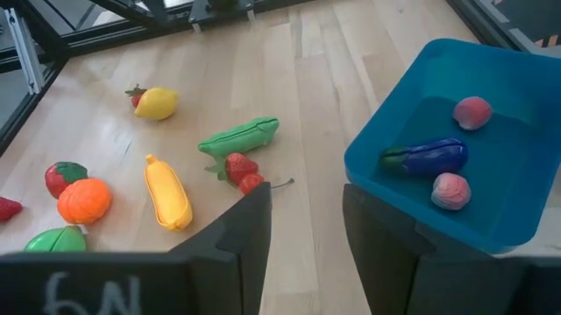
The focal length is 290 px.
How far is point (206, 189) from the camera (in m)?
0.322
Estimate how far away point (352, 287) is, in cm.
23.4
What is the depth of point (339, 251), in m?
0.253
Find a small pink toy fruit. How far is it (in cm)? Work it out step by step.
Location: (450, 196)
Opposite edges: (448, 209), (454, 174)
Size in pixels = sqrt((454 - 448)^2 + (209 - 174)^2) = 36 px
Physical size: about 3.1 cm
Distance from the camera = focal length * physical size / size in pixels = 290 * 3.1 / 36 = 25.0 cm
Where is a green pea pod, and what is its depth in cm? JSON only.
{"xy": [250, 136], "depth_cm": 32.2}
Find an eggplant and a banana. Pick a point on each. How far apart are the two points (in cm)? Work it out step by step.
Eggplant: at (429, 158), depth: about 25.4 cm
Banana: at (172, 206), depth: about 27.7 cm
Difference in the image plane: about 24.4 cm
Depth difference = 27.7 - 25.4 = 2.3 cm
Total distance = sqrt(difference in the image plane^2 + depth difference^2) = sqrt(24.4^2 + 2.3^2) = 24.5 cm
